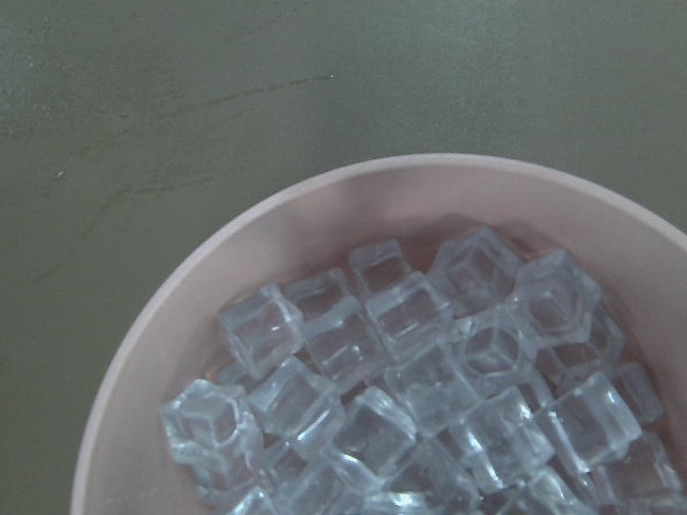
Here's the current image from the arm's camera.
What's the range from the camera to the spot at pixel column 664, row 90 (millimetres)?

241 millimetres

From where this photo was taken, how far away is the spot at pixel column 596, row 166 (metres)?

0.239 metres

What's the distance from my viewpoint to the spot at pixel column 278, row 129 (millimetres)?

263 millimetres

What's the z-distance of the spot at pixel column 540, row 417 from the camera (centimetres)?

16.9 centimetres

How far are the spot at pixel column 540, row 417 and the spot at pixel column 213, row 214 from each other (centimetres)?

17.3 centimetres

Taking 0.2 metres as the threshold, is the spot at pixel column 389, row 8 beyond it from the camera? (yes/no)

yes

